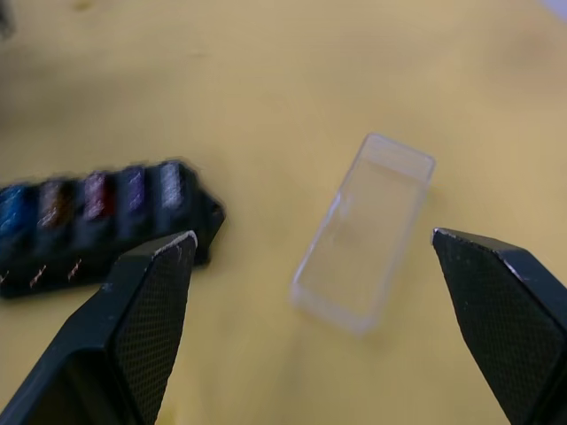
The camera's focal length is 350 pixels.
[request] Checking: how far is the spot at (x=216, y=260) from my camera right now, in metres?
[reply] about 0.158 metres
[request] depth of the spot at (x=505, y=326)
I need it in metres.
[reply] about 0.070 metres
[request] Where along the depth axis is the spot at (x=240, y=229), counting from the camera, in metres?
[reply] about 0.165 metres
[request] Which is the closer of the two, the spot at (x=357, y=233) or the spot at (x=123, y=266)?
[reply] the spot at (x=123, y=266)
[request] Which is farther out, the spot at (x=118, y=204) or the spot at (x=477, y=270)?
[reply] the spot at (x=118, y=204)
